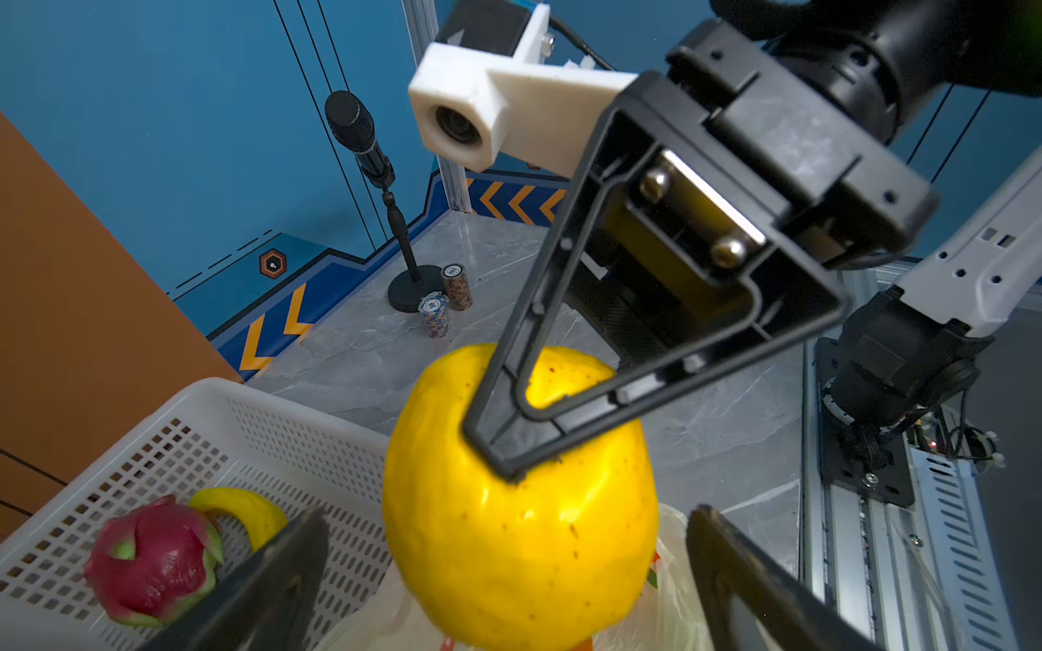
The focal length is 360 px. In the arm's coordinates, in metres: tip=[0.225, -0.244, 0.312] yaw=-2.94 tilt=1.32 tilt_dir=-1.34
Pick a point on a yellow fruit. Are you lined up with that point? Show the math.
Yellow fruit: at (519, 541)
Where the gripper would land if it went straight down: (505, 530)
Offset right in the image ≈ 0.005 m
Offset up in the image ≈ -0.010 m
Image right, in the arm's axes = (cos(yaw), sin(yaw)) = (cos(-2.94), sin(-2.94)) = (-0.980, -0.200)
Image up, in the arm's axes = (-sin(yaw), cos(yaw)) = (0.200, -0.980)
Move = offset right × image right + offset up × image up = 0.005 × (-0.980, -0.200) + (-0.010) × (0.200, -0.980) = (-0.007, 0.009) m
Goal = tip + move = (0.225, -0.244) + (-0.007, 0.009) = (0.218, -0.235) m
Length of the move = √((-0.007)² + 0.009²) = 0.011 m
Lined up (within 0.02 m)? 0.011 < 0.02, so yes
